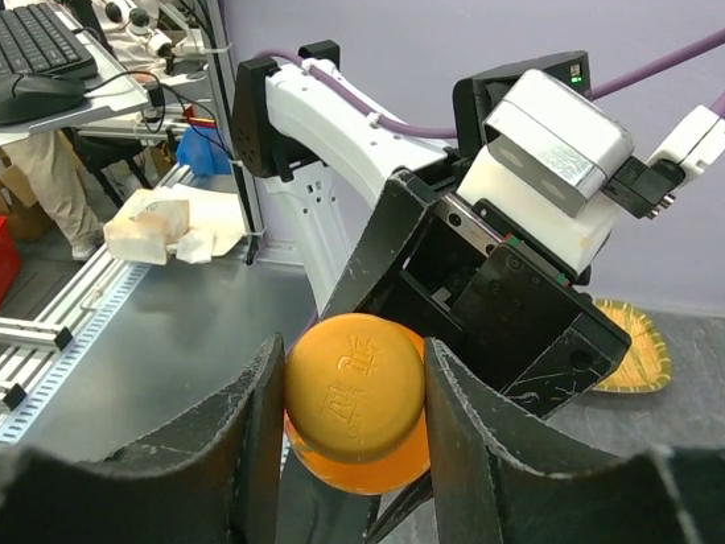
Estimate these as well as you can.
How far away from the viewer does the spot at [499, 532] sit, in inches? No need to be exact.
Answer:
3 inches
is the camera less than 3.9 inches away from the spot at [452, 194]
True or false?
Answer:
False
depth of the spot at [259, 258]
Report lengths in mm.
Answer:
920 millimetres
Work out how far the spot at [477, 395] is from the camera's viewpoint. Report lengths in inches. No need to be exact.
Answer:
4 inches
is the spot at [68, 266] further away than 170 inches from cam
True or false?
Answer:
False
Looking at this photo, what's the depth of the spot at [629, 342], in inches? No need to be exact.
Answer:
7 inches
